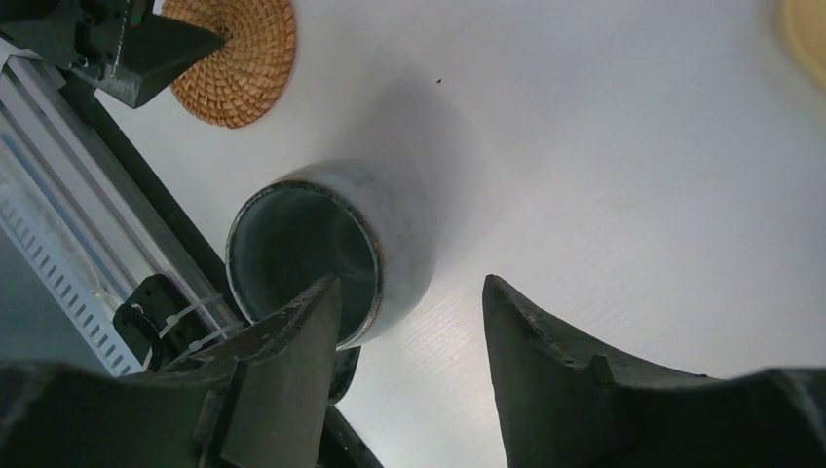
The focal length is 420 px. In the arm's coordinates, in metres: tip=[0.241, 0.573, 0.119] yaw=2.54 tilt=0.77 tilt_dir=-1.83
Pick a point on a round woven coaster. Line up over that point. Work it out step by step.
Round woven coaster: pixel (228, 90)
Where the gripper would land: (468, 233)
Offset right in the picture ≈ -0.160 m
Offset up in the picture ≈ 0.088 m
Picture right, in the arm's axes = (cos(yaw), sin(yaw)) = (cos(2.54), sin(2.54)) = (-0.824, 0.566)
Picture up, in the arm's axes = (-sin(yaw), cos(yaw)) = (-0.566, -0.824)
Move = offset right · picture right + offset up · picture up = -0.160 · (-0.824, 0.566) + 0.088 · (-0.566, -0.824) = (0.082, -0.163) m
New position = tip + move = (0.241, 0.573) + (0.082, -0.163) = (0.323, 0.410) m
Distance to move = √(0.082² + (-0.163)²) = 0.182 m
Lined up before moving (within 0.02 m)? 0.182 ≥ 0.02, so no
